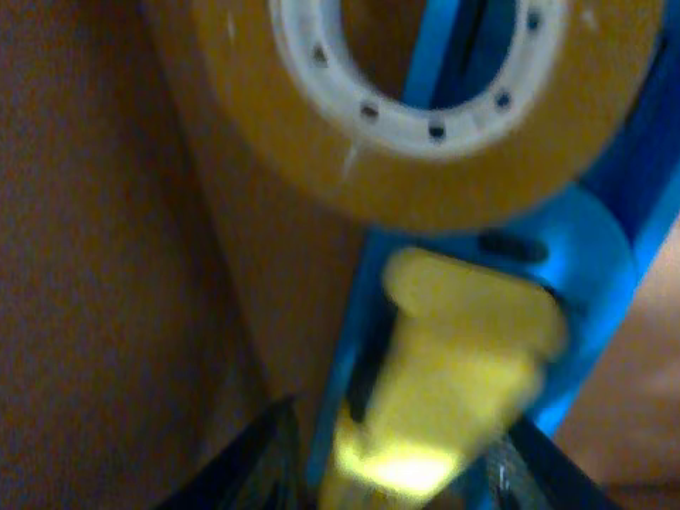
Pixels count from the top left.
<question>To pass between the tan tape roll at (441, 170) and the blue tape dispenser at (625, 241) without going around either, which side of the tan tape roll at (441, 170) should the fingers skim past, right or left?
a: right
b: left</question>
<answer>a: right</answer>
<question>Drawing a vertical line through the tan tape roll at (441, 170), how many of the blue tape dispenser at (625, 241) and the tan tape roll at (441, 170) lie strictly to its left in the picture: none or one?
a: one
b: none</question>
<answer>b: none</answer>
